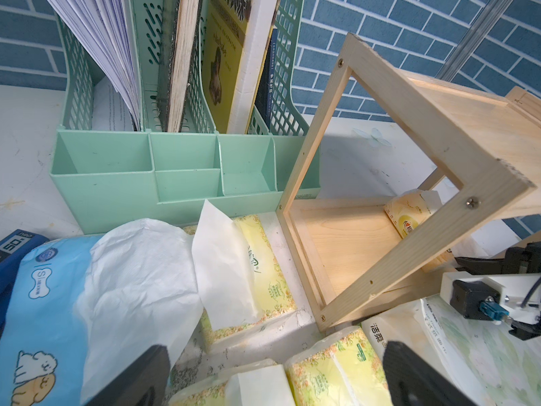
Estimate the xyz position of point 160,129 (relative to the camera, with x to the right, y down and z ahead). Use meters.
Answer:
(-0.194, -0.120, 0.418)

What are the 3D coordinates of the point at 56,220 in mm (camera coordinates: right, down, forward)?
(-252, 20, 274)

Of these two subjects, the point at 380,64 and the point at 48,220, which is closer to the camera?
the point at 380,64

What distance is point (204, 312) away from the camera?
0.204 m

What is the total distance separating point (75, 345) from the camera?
0.167m

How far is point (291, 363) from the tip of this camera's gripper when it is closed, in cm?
14.2

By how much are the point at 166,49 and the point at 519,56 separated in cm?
80.8

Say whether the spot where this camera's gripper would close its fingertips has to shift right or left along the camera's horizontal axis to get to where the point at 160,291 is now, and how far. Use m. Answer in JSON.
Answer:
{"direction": "left", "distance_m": 0.088}

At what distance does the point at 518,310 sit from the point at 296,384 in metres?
0.251

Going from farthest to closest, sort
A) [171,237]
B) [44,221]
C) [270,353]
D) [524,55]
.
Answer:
[524,55], [44,221], [270,353], [171,237]

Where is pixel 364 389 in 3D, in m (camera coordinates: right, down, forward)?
(0.088, 0.163, 0.199)

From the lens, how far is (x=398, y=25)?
577 mm

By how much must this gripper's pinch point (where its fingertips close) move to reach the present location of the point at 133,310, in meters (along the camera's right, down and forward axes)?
(-0.103, 0.018, 0.074)

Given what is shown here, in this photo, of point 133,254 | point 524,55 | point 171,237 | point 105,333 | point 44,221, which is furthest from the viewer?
point 524,55

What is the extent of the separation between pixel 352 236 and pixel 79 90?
0.438 metres

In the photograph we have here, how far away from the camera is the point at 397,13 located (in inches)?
21.83

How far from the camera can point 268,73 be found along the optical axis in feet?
1.191

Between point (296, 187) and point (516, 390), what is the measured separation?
39.5 centimetres

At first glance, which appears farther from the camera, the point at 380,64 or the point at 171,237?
the point at 171,237

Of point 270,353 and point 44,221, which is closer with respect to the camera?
point 270,353

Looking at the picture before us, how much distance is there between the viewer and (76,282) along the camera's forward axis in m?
0.188

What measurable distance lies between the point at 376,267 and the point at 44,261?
28.2 centimetres

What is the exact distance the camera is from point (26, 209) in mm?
273

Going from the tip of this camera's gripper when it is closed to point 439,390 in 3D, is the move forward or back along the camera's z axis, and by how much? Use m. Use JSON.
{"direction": "back", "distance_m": 0.032}

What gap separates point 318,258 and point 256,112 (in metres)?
0.236

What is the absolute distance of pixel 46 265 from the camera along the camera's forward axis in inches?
7.64

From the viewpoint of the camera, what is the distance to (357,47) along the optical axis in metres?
0.200
